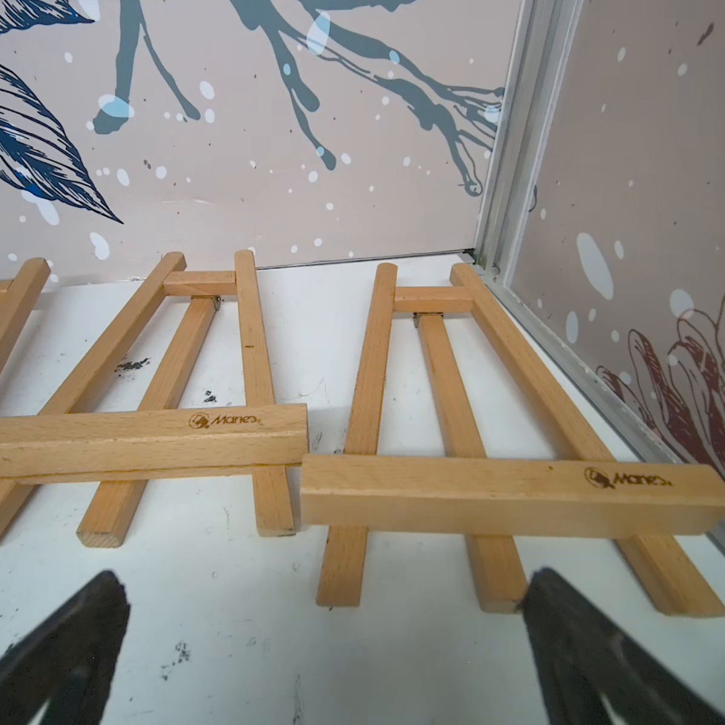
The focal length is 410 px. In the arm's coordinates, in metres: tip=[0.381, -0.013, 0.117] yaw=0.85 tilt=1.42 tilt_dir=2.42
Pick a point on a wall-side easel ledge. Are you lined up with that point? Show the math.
Wall-side easel ledge: at (515, 496)
Where the gripper would land if lowered vertically: below the image
Error right in the image ≈ 0.081 m
Error up in the image ≈ 0.066 m
Image right, in the arm's axes = (cos(yaw), sin(yaw)) = (cos(0.85), sin(0.85)) = (0.660, 0.751)
Image up, in the arm's axes = (-sin(yaw), cos(yaw)) = (-0.751, 0.660)
Move = error right · image right + error up · image up = 0.081 · (0.660, 0.751) + 0.066 · (-0.751, 0.660) = (0.004, 0.104) m
Goal = tip + move = (0.381, -0.013) + (0.004, 0.104) = (0.385, 0.091) m
Distance to move = √(0.004² + 0.104²) = 0.104 m
Lined up (within 0.02 m)? 0.104 ≥ 0.02, so no
